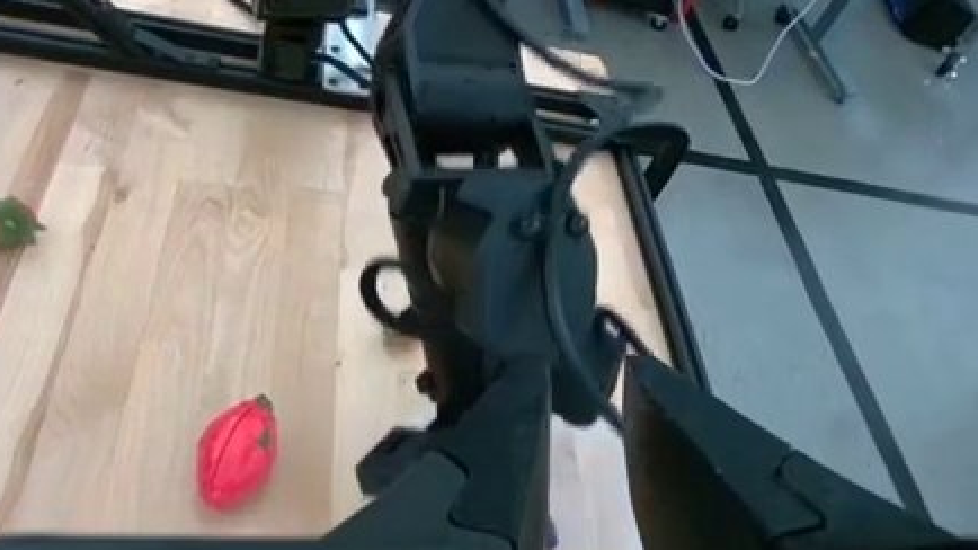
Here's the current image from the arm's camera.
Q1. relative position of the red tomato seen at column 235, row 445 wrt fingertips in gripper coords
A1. 0.186 m to the left; 0.215 m down; 0.293 m forward

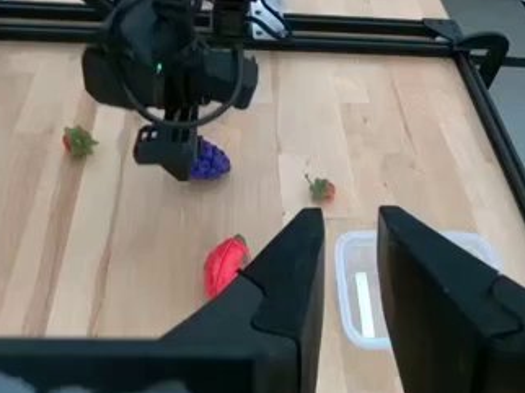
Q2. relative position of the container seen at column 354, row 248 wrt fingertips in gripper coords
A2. 0.047 m to the right; 0.242 m down; 0.375 m forward

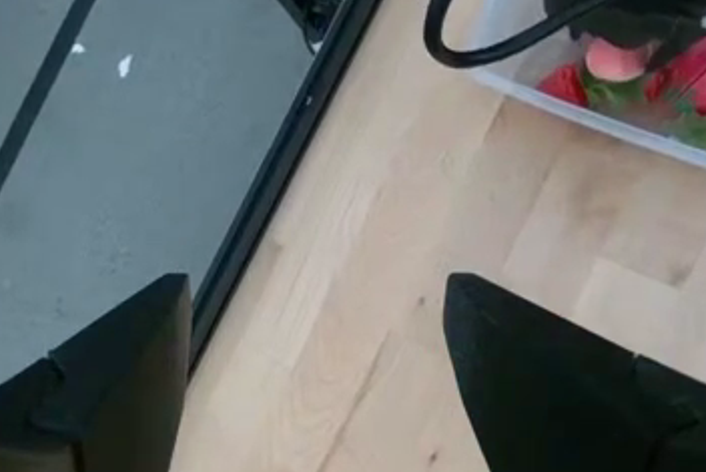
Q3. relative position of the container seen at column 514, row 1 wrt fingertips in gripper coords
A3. 0.148 m to the right; 0.031 m up; 0.334 m forward

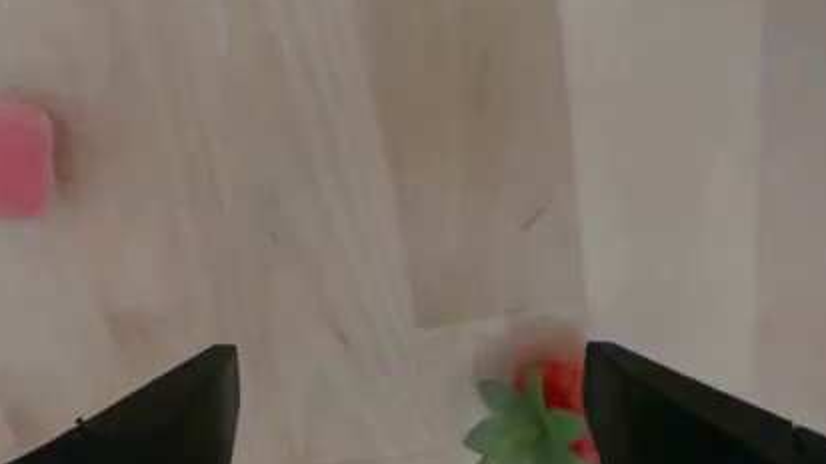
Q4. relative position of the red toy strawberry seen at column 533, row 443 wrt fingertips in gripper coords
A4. 0.046 m to the right; 0.066 m down; 0.069 m forward

